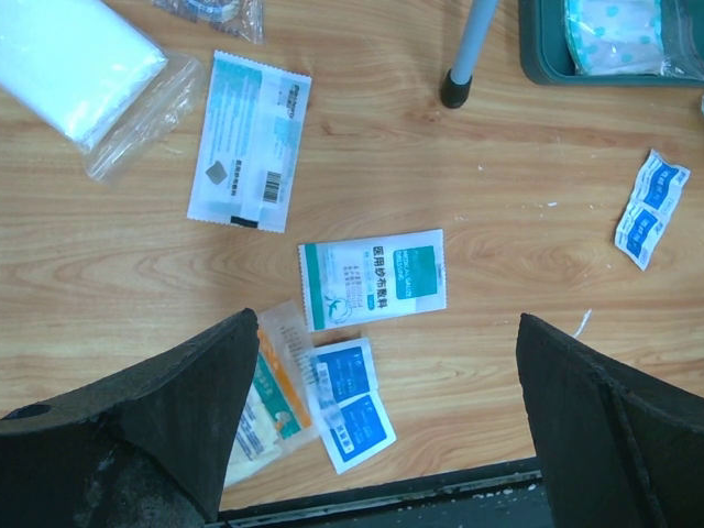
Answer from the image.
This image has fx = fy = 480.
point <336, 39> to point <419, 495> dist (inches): 13.3
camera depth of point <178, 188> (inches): 11.8
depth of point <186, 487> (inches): 3.9
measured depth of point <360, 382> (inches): 13.1
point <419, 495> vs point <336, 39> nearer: point <336, 39>
